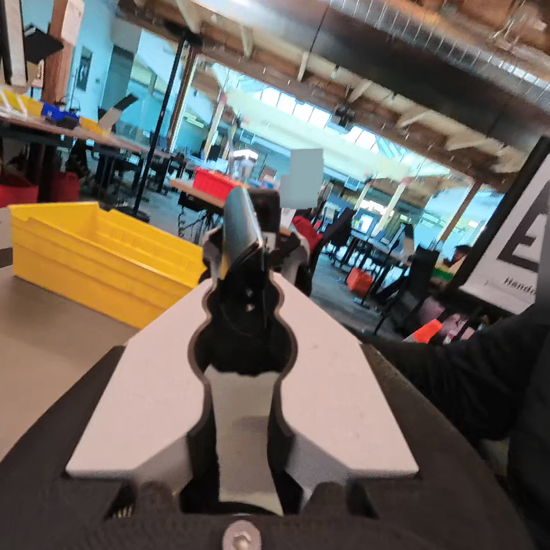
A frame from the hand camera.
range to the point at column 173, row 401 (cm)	7
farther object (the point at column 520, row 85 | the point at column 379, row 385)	point at column 520, row 85
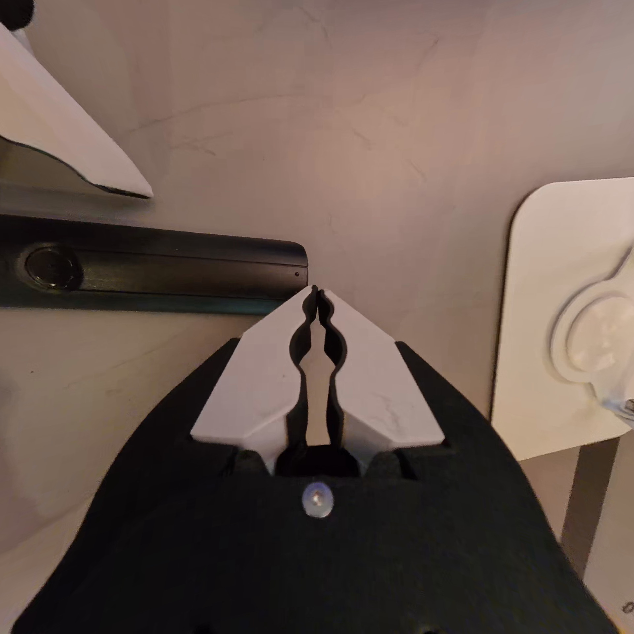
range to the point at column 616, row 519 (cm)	30
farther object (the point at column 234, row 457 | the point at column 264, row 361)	point at column 264, row 361
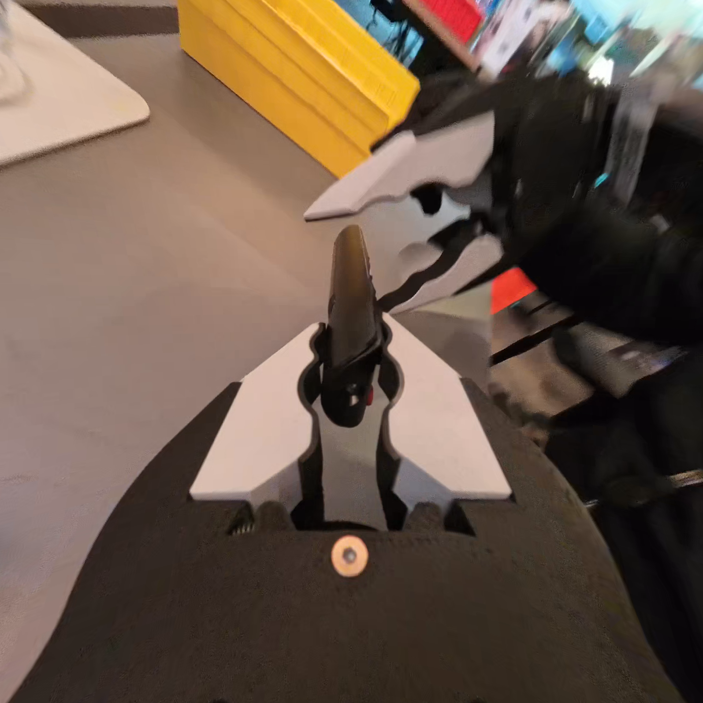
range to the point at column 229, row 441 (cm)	7
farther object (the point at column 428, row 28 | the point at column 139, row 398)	point at column 428, row 28
